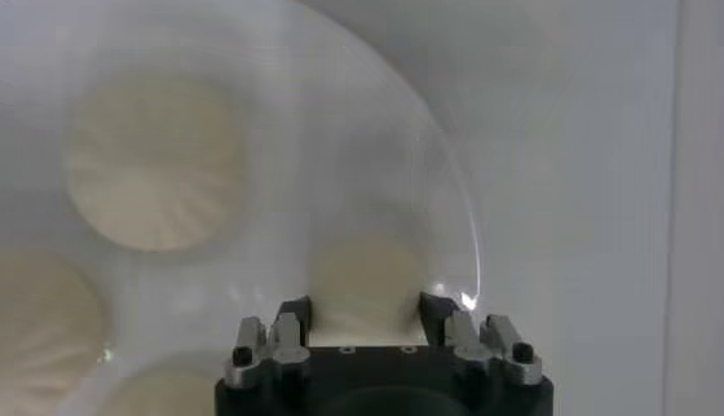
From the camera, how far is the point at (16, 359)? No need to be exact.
roughly 187mm

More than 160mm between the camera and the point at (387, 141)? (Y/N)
Y

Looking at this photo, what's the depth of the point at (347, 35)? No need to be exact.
roughly 211mm

